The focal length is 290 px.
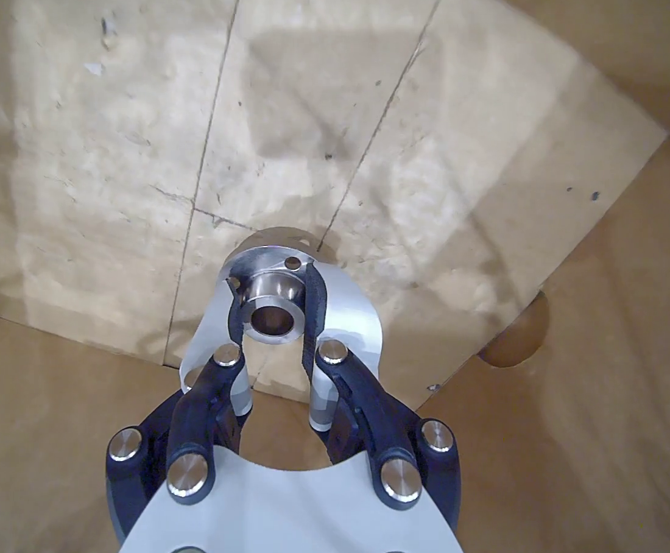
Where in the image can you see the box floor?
(114, 149)

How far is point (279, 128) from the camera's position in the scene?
256 mm

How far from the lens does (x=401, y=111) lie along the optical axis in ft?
0.84

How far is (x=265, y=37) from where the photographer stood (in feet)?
0.72

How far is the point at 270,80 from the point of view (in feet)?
0.77

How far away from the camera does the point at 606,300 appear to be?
30.8 centimetres

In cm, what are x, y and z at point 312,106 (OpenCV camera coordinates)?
(-2.3, -14.5, 24.9)

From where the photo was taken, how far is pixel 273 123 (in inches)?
9.98

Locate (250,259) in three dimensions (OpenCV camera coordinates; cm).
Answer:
(-7.2, -1.2, 22.4)

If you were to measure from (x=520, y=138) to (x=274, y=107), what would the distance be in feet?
0.75

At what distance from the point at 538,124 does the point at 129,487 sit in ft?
1.22

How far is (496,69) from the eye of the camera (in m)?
0.25

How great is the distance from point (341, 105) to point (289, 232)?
0.13 metres

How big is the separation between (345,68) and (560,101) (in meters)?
0.20

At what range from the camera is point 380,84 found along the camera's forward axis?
0.24 metres
